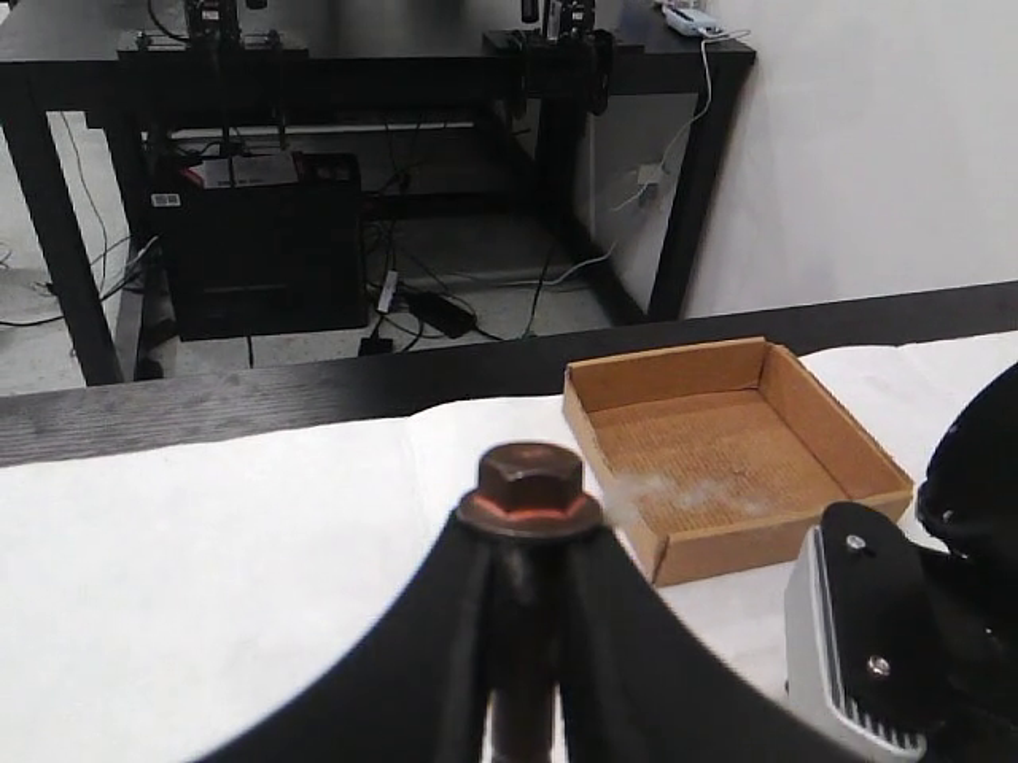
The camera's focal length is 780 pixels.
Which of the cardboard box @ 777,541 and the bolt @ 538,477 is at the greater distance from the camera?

The cardboard box is the farther one.

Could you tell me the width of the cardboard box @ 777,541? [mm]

Just about 170 mm.

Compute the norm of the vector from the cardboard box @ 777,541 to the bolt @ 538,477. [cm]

approx 36.1 cm

